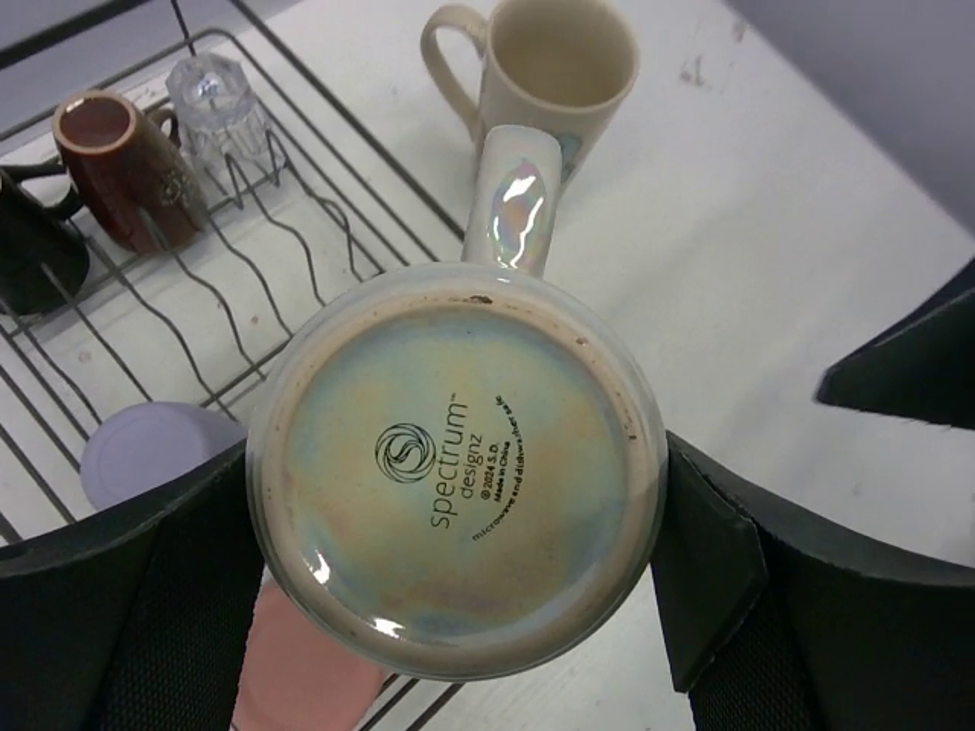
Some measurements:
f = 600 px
Can u tell how long the brown mug seen at (133, 178) is -> 9.4 centimetres
How far off is the black mug seen at (46, 262) from whoever took this picture? -> 34.3 centimetres
